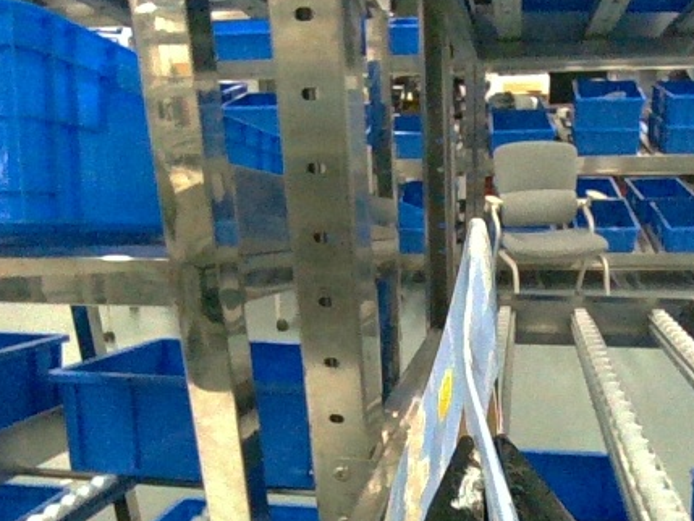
<question>Depth reading at the surface at [350, 112]?</question>
<answer>459 mm.</answer>
<question>How far from the camera would you say the surface at [191, 311] is?</question>
<answer>491 mm.</answer>
<question>what is distance of the surface at [301, 0] to the camera</question>
<answer>437 mm.</answer>
<question>What's the 3D distance the surface at [26, 392] to the surface at [227, 468]?</question>
<answer>1035 mm.</answer>
<question>Please report the distance between the lens and the surface at [227, 468].</question>
<answer>532 mm.</answer>
